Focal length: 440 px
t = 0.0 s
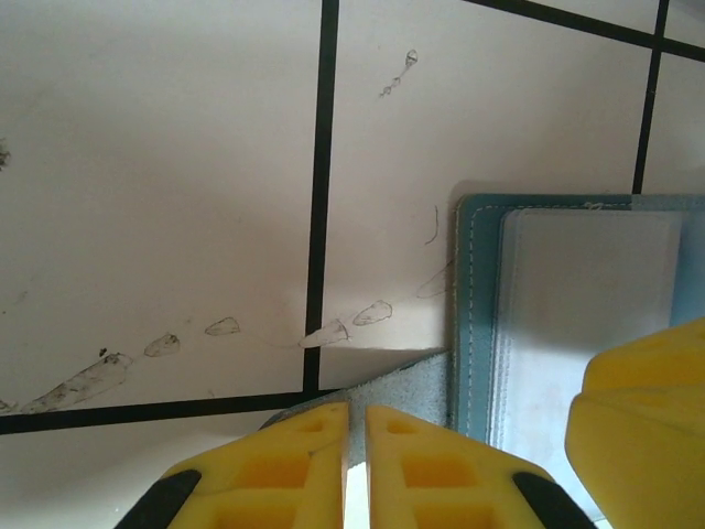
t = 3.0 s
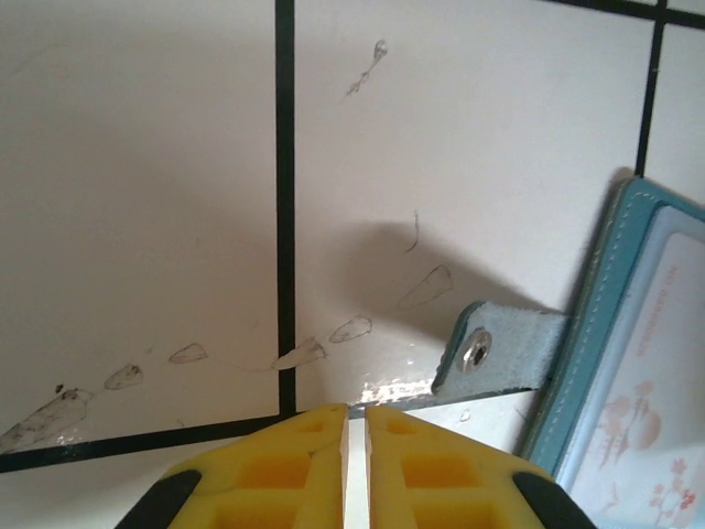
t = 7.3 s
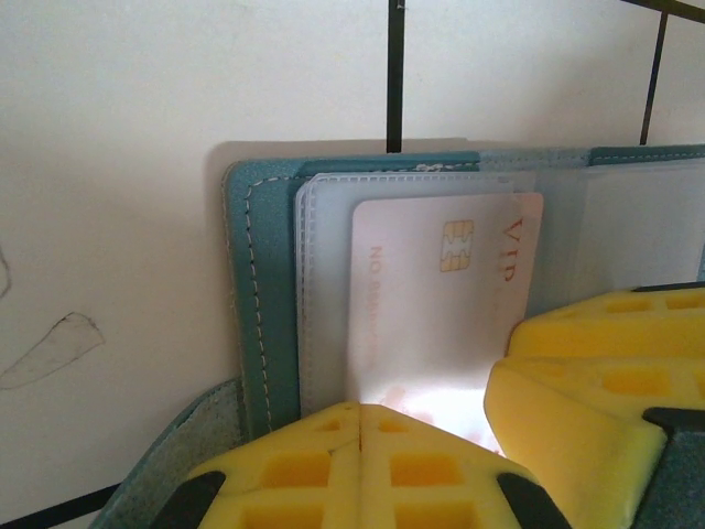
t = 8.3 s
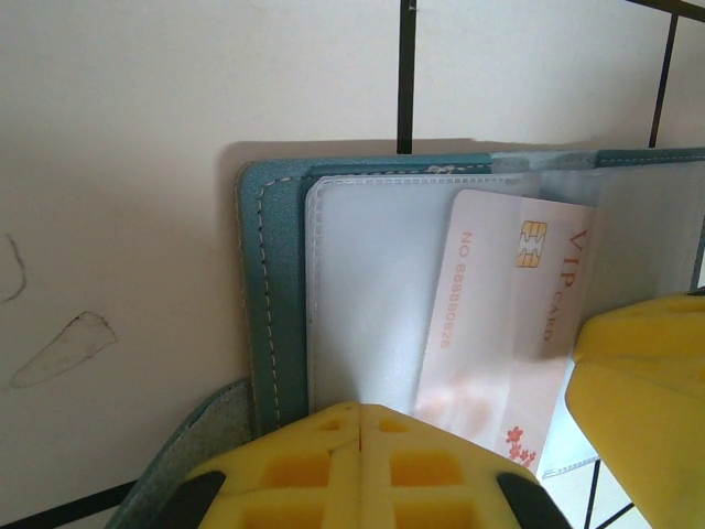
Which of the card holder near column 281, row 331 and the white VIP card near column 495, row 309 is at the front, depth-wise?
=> The card holder
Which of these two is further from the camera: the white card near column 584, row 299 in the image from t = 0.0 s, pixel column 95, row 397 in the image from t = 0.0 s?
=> The white card near column 584, row 299 in the image from t = 0.0 s
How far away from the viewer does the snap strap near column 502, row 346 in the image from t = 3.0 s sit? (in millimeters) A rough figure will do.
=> 114 millimeters
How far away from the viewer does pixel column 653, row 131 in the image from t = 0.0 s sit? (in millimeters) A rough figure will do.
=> 131 millimeters
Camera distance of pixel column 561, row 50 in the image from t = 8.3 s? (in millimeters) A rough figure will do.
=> 109 millimeters
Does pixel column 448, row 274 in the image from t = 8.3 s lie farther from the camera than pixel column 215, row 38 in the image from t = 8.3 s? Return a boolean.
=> True
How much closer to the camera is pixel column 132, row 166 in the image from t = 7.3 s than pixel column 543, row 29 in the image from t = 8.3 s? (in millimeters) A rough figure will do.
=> 37 millimeters
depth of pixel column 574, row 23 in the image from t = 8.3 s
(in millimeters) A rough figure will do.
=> 109 millimeters
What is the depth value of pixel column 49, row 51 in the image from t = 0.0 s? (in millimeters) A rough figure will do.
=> 79 millimeters
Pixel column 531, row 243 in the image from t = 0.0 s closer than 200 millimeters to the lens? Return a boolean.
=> True
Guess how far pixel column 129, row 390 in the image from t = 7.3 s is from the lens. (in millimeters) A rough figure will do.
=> 75 millimeters
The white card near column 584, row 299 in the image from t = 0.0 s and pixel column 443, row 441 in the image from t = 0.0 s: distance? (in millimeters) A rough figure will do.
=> 73 millimeters
